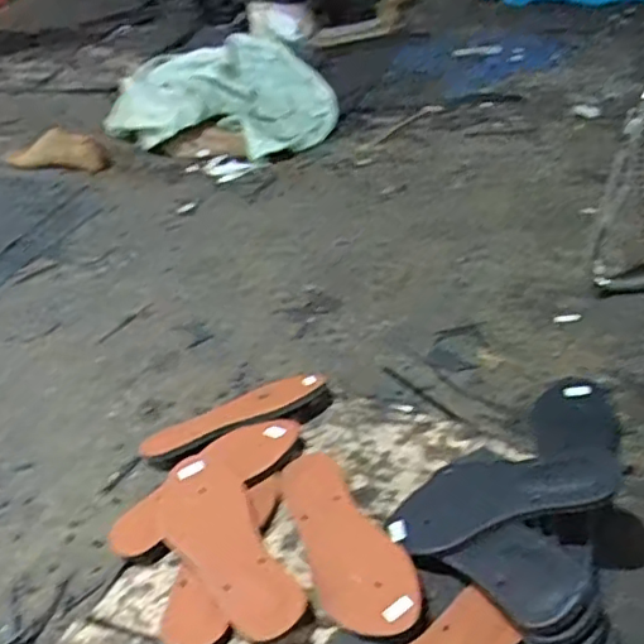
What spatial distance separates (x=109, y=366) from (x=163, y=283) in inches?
8.90

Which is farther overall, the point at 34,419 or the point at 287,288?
the point at 287,288

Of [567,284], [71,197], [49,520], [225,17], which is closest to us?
[49,520]

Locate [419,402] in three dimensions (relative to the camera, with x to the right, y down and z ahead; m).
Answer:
(0.127, 0.104, 0.960)

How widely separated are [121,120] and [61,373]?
0.913 m

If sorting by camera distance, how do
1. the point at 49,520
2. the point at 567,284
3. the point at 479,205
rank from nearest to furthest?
the point at 49,520, the point at 567,284, the point at 479,205

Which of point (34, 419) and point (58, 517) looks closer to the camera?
point (58, 517)

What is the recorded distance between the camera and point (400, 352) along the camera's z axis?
3.463 feet

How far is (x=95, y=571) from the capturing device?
809 millimetres

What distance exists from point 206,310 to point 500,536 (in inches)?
26.15

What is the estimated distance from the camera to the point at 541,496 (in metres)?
0.708

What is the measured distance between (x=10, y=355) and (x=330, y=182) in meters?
0.751

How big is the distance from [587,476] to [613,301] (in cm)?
47.6

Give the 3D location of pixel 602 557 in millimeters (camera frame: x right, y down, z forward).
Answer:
(289, 242, 747)

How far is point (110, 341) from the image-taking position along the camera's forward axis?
114.6 cm

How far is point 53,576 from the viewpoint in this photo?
2.660 ft

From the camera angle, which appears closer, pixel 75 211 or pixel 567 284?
pixel 567 284

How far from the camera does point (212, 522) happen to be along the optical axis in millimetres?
783

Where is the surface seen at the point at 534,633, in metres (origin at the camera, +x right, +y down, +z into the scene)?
(0.181, 0.266, 0.618)

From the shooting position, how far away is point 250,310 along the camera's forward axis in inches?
47.39

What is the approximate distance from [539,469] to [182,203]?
972mm

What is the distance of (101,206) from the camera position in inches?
60.31

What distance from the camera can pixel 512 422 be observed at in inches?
35.80
